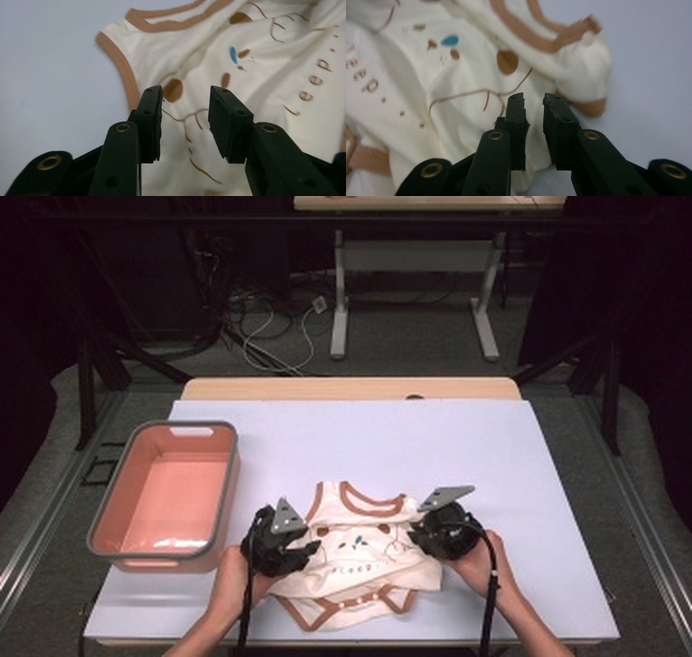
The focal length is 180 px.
Estimate the distance from the camera to the baby bodysuit @ [261, 82]. Report lengths in inches. About 5.8 in
Of the two, the spot at pixel [25, 121] and the spot at pixel [208, 135], which is closest to the camera? The spot at pixel [208, 135]
Tell me the distance from the viewpoint to the spot at pixel [75, 120]. Report lengths in inches. About 5.9 in
Which has the larger distance to the camera, the spot at pixel [50, 88] or the spot at pixel [298, 115]? The spot at pixel [50, 88]
